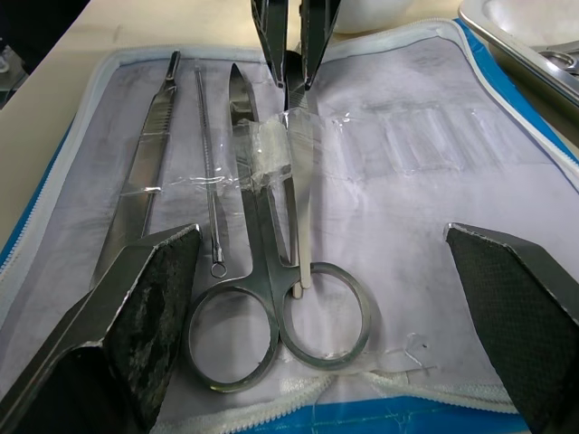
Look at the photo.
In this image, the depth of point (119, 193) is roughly one hundred eleven millimetres.
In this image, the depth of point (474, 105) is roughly one hundred thirty-six millimetres.
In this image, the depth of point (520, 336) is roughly sixty-seven millimetres.
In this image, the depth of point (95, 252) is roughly ninety-eight millimetres.
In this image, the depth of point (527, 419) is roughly sixty-five millimetres.
